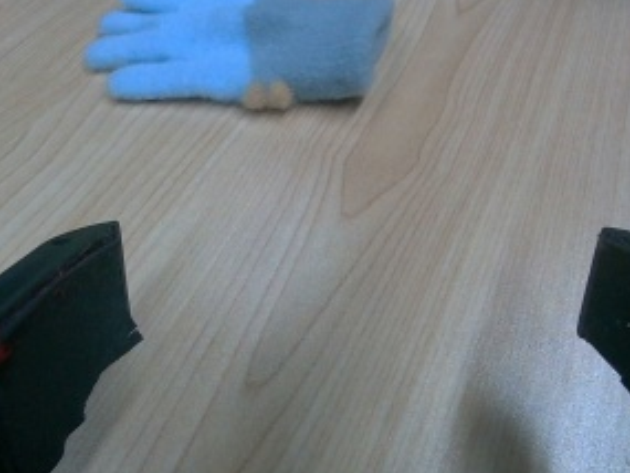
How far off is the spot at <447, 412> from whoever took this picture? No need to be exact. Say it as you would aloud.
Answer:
Eleven centimetres
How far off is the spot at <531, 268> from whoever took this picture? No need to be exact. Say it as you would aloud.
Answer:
Fourteen centimetres
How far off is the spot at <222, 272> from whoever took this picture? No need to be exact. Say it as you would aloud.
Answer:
Fourteen centimetres
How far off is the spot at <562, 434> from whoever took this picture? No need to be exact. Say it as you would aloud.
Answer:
Eleven centimetres
